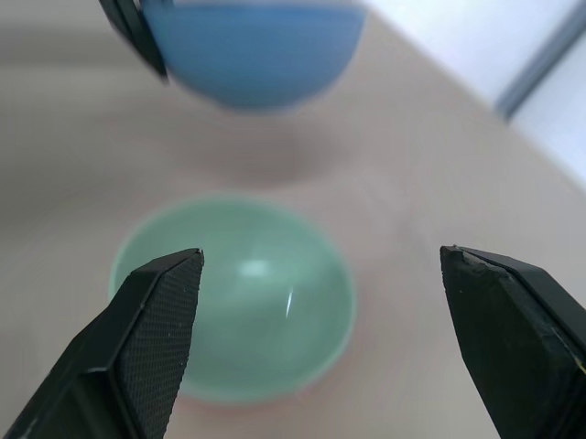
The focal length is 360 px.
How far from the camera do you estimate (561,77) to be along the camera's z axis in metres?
0.712

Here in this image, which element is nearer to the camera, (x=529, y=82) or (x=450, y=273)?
(x=450, y=273)

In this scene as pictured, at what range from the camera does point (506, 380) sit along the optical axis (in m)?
0.070

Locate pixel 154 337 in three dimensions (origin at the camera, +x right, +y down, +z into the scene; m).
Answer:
(-0.026, 0.023, 0.070)

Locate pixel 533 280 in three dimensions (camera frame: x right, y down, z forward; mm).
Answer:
(49, 12, 71)

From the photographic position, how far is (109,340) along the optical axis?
0.198 feet

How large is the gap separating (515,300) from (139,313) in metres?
0.071

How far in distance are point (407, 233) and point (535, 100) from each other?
60.8 cm

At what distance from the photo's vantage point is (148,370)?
0.067 metres

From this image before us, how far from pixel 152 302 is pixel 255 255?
200 mm

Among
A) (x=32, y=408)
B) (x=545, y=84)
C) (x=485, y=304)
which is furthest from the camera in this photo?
(x=545, y=84)

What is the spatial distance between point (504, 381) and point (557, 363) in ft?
0.050

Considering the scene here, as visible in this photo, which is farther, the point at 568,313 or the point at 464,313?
the point at 464,313

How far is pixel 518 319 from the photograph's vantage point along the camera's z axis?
2.61 inches

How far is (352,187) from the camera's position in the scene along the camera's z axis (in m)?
0.394

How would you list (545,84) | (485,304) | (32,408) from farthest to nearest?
(545,84), (485,304), (32,408)

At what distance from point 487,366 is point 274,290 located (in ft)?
0.650

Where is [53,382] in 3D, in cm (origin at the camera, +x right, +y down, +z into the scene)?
(-3.7, 2.6, 5.6)

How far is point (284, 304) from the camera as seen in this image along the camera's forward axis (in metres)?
0.261

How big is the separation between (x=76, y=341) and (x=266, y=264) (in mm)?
210

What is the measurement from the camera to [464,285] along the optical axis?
0.087 metres

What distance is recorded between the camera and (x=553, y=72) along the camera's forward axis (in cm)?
71.7
